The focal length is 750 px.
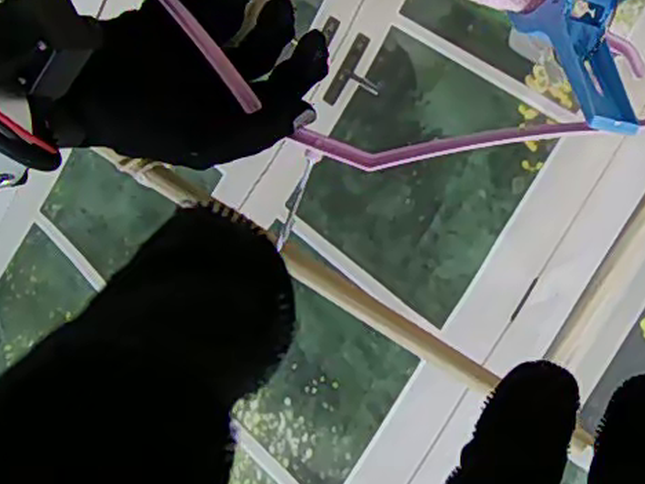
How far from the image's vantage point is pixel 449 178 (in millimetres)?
670

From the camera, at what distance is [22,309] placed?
35.36 inches

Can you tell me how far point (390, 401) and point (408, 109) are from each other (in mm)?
273

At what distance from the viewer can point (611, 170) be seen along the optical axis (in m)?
0.582

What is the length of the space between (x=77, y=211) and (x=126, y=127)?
1.503ft

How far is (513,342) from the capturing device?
0.624 m

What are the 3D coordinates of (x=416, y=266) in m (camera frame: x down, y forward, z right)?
(0.022, 0.681, 0.087)

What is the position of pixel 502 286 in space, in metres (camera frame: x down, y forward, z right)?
(0.038, 0.632, 0.154)

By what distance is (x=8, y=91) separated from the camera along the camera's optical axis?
0.381 m

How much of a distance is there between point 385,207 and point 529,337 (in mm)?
184

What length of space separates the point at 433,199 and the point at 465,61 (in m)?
0.129

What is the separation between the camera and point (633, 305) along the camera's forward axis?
0.581 metres

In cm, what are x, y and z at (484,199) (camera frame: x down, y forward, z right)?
(-3.8, 65.0, 14.3)

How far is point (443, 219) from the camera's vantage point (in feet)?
2.203

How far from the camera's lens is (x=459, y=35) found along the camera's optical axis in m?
0.674

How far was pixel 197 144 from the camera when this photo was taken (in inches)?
17.46
